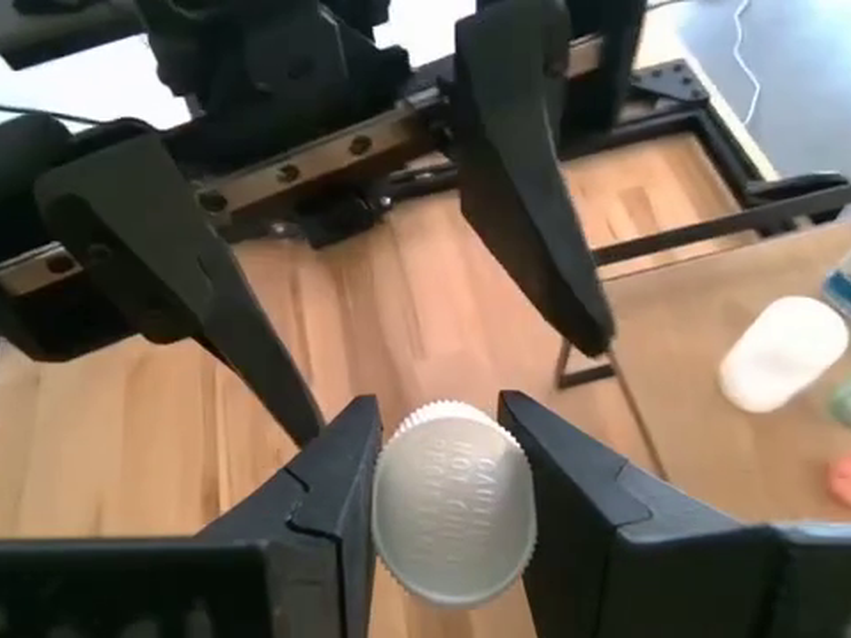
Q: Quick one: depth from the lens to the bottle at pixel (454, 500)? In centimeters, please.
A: About 8.2 cm from the camera.
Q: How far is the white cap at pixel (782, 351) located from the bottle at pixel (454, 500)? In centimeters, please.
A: The distance is about 22.4 cm.
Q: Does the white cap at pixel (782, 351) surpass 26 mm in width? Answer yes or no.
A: yes
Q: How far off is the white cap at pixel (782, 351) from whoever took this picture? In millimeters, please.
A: It's about 241 mm away.
